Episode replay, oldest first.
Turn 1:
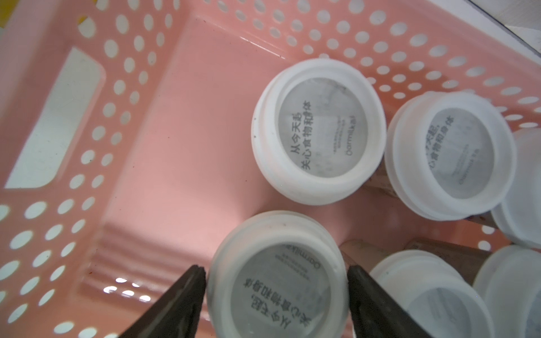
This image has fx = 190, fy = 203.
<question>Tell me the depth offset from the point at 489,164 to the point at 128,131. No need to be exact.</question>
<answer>4 centimetres</answer>
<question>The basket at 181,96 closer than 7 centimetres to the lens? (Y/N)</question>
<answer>N</answer>
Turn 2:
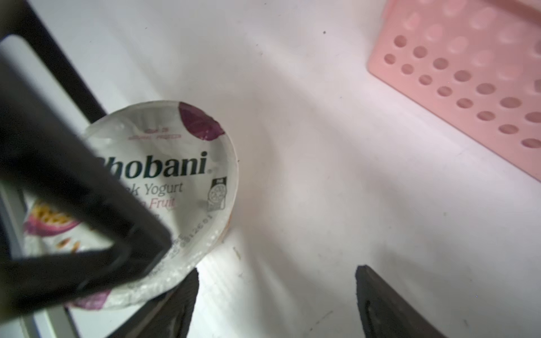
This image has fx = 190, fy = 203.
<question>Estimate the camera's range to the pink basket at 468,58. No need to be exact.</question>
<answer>11 centimetres</answer>
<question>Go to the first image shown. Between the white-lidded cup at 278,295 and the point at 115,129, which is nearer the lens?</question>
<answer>The white-lidded cup at 278,295</answer>
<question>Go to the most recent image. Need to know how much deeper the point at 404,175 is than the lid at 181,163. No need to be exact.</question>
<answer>4 centimetres</answer>
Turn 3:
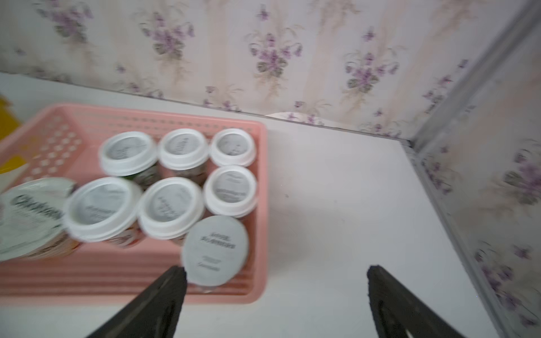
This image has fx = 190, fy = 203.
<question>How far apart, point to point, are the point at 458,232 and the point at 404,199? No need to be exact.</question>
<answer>16 centimetres</answer>
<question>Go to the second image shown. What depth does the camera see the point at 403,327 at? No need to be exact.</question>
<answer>6 centimetres</answer>
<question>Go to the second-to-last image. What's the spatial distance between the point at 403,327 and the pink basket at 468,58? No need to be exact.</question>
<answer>14 centimetres</answer>
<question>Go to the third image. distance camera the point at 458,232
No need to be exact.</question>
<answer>42 centimetres</answer>
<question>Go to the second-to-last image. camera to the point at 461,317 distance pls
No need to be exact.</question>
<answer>12 centimetres</answer>
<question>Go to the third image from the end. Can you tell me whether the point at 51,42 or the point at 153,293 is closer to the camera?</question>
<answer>The point at 51,42</answer>
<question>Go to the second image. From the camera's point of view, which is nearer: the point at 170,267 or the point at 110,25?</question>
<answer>The point at 170,267</answer>
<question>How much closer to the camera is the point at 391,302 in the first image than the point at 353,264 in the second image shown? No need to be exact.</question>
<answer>6 centimetres</answer>
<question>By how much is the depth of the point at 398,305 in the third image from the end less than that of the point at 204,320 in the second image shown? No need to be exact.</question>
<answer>6 centimetres</answer>
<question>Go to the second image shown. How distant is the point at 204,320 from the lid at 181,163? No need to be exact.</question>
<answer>10 centimetres</answer>
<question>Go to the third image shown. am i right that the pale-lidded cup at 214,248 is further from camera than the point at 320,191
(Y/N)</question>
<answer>N</answer>
